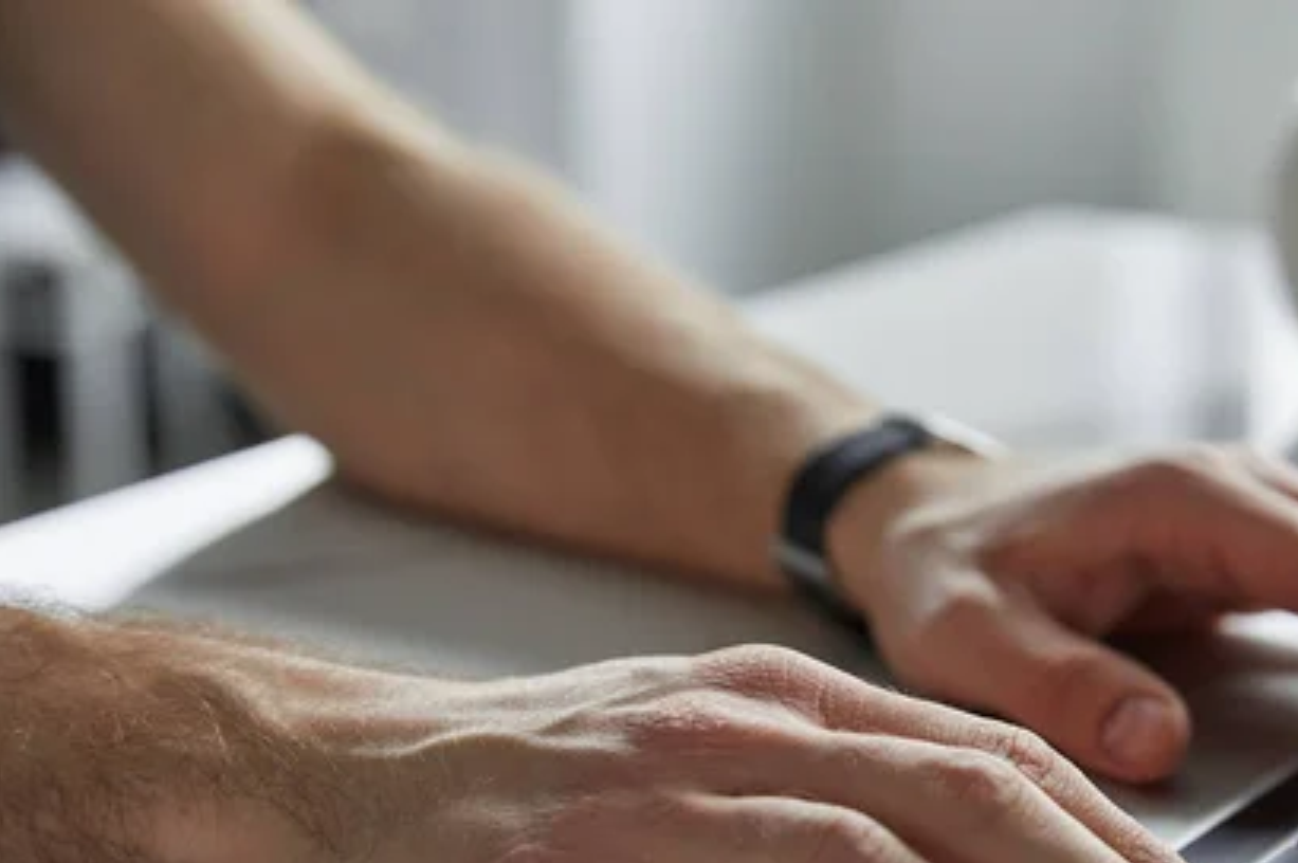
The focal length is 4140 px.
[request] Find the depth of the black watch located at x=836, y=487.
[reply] 1.015 m
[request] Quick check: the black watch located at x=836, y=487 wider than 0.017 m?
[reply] Yes
